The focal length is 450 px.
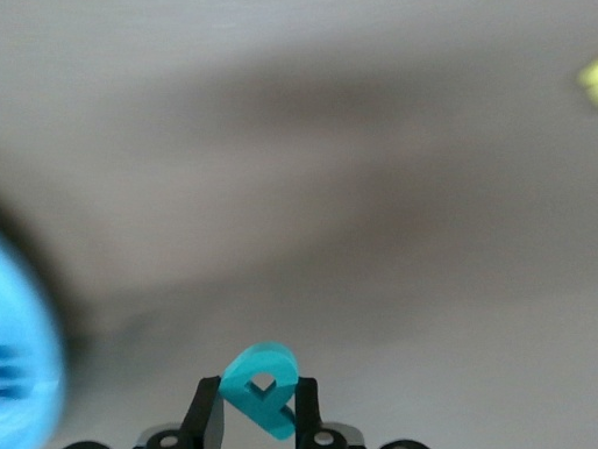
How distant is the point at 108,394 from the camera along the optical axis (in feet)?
0.794

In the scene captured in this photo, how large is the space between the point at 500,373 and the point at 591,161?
0.379ft

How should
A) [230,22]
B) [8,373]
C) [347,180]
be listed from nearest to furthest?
[230,22] < [347,180] < [8,373]

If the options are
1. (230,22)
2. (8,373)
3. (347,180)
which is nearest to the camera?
(230,22)

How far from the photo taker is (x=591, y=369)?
0.773 ft

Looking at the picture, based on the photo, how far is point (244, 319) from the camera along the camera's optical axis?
0.223 meters

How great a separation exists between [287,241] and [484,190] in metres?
0.089

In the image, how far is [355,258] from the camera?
21.0 centimetres

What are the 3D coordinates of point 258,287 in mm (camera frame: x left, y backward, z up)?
(19, -216, -31)

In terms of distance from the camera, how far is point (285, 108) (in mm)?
183

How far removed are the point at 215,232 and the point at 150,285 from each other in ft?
0.144

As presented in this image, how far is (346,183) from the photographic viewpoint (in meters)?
0.195

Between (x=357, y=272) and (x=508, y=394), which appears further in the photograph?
(x=508, y=394)

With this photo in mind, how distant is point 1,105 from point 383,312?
19.2 cm

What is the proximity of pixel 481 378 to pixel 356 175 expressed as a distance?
133mm

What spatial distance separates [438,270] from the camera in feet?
0.696

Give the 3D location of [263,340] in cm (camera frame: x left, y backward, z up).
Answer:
(1.8, -22.8, -5.9)

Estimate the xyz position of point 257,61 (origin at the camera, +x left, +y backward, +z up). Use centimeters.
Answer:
(1.6, -17.6, 6.3)

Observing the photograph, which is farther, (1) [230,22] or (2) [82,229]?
(2) [82,229]

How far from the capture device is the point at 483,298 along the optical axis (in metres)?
0.218

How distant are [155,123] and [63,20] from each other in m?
0.050

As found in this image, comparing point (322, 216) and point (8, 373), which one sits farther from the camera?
point (8, 373)

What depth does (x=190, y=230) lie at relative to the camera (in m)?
0.204
